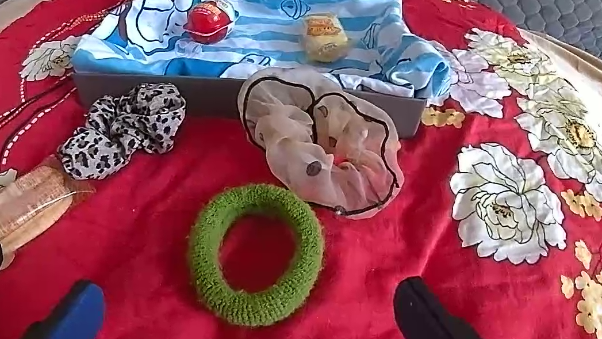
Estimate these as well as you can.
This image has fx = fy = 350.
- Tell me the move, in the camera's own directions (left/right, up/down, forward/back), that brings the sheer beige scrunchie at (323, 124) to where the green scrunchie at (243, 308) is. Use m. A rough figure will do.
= 0.05 left, 0.10 down, 0.06 back
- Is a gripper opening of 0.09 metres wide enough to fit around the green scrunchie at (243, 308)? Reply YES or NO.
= YES
